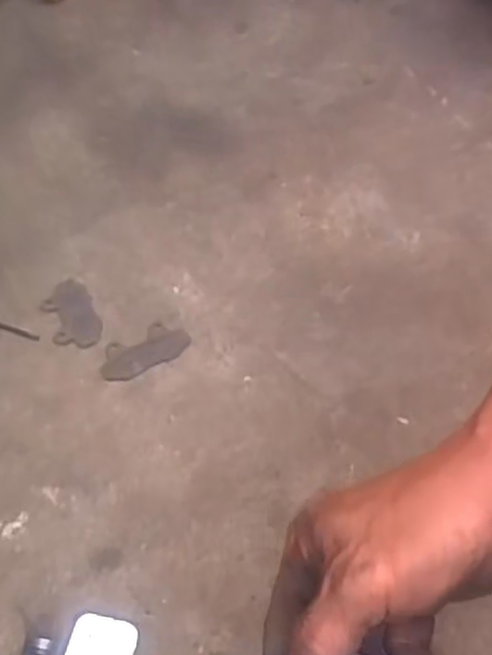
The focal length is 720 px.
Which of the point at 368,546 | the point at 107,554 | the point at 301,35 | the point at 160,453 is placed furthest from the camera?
the point at 301,35

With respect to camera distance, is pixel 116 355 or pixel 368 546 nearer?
pixel 368 546

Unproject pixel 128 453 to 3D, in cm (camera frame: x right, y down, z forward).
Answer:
(-8.8, 9.5, 52.9)

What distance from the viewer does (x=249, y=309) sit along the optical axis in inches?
24.23

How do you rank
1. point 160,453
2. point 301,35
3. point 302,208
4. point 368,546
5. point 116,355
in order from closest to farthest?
point 368,546 → point 160,453 → point 116,355 → point 302,208 → point 301,35

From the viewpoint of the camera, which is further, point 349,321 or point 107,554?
point 349,321

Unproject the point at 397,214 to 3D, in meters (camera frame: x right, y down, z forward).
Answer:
(0.138, -0.103, 0.670)

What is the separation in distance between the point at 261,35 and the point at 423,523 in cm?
73.8

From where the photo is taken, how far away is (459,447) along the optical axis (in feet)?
0.889

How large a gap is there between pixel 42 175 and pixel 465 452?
0.593 metres

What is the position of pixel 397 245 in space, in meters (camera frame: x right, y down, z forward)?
(0.135, -0.072, 0.650)

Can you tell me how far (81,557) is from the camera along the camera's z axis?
47.7 centimetres

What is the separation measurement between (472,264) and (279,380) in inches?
7.93

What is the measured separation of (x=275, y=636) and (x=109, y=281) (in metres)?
0.411

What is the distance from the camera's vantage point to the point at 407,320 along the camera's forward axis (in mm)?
600

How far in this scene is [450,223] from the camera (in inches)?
25.99

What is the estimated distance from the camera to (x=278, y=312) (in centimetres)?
61.2

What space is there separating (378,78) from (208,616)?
59.9cm

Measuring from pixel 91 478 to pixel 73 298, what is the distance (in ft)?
0.572

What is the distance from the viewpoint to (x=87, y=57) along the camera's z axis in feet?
2.812

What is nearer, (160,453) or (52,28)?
(160,453)

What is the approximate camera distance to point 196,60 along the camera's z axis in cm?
86.9

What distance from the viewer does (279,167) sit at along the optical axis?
0.718 m
